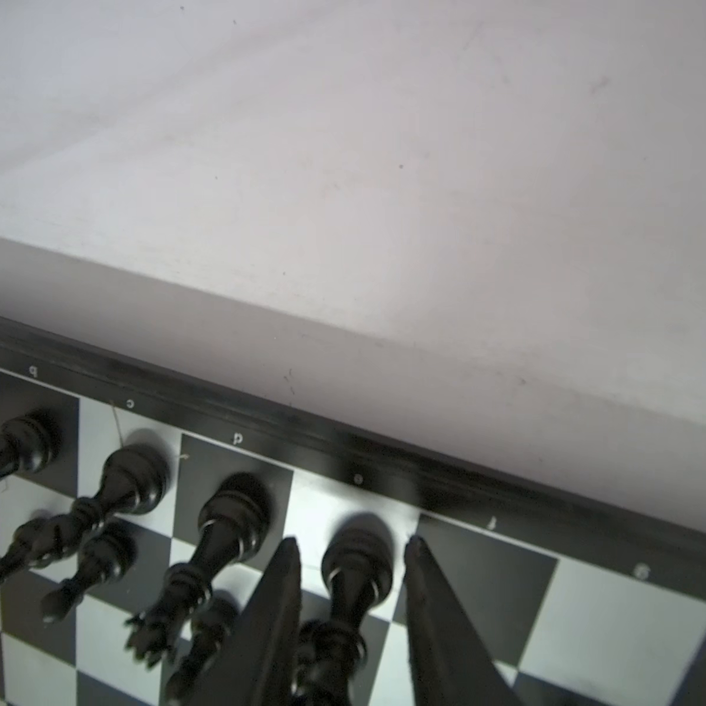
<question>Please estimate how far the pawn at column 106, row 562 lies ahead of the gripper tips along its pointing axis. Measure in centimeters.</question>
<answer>2.0 cm</answer>
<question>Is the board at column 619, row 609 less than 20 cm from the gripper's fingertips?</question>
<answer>Yep</answer>
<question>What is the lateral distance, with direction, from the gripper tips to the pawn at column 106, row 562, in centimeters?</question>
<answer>Left 7.5 cm</answer>
